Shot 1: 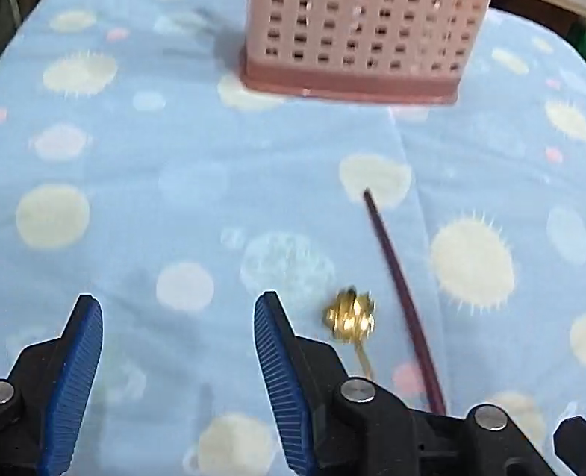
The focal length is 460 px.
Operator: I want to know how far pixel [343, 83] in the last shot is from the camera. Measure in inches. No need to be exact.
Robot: around 13 inches
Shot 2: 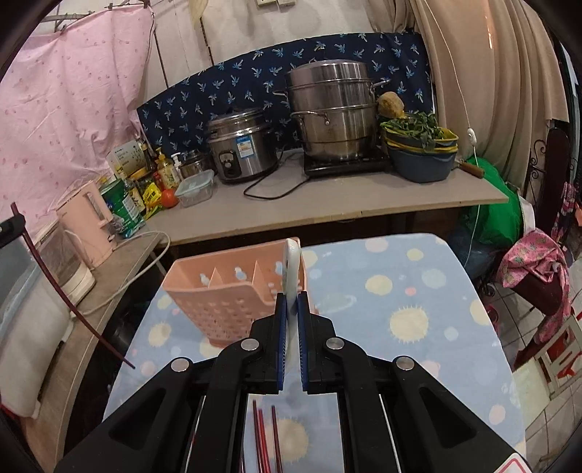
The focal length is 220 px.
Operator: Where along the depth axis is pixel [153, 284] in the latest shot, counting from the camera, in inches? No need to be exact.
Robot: around 25 inches
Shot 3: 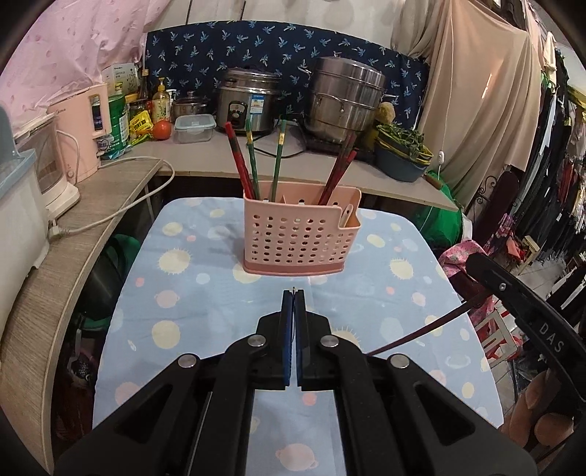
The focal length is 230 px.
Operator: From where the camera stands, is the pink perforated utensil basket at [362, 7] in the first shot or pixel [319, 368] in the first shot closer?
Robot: pixel [319, 368] in the first shot
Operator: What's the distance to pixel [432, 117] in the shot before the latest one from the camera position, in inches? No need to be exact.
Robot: around 17 inches
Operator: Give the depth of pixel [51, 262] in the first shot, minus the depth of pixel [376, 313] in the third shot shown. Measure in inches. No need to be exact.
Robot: -5 inches
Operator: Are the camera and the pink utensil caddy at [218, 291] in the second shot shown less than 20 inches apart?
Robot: yes
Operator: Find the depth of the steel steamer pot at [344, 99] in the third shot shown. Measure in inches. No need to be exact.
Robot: around 25 inches
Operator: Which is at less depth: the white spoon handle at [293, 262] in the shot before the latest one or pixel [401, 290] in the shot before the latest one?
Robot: the white spoon handle at [293, 262] in the shot before the latest one
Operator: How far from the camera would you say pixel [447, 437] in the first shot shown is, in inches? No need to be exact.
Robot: around 3 inches
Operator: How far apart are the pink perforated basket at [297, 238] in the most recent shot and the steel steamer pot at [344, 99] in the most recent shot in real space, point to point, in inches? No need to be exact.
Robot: around 23 inches
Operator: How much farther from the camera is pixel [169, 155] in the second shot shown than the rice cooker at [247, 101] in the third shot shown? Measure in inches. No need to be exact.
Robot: 14 inches
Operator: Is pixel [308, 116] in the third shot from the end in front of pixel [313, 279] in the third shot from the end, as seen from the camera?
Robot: no
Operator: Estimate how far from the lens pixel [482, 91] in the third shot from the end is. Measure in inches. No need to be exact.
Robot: around 15 inches
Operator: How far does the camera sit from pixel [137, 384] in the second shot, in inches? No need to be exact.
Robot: around 11 inches
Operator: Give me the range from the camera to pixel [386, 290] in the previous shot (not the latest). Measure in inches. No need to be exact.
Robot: around 14 inches
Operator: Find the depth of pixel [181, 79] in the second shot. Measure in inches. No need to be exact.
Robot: around 33 inches
